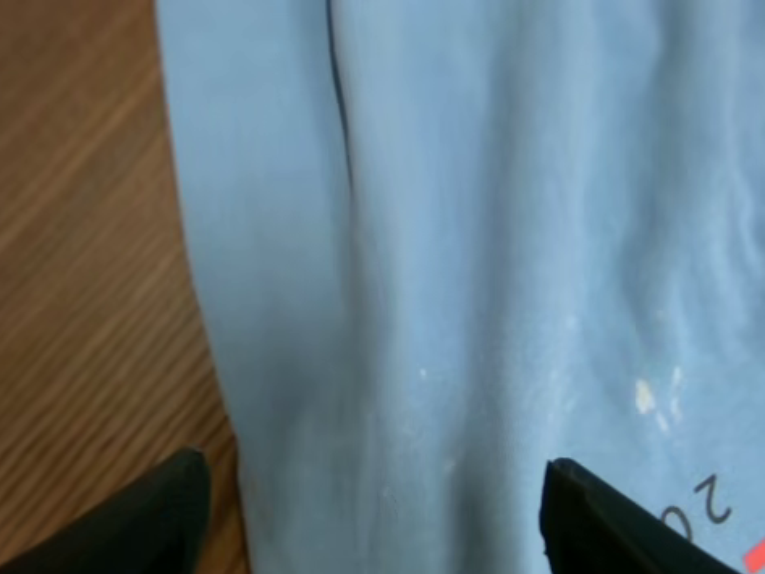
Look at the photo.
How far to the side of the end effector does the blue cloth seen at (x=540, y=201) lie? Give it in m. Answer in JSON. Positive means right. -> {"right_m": 0.06}
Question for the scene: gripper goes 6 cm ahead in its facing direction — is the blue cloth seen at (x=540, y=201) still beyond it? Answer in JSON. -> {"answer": true}
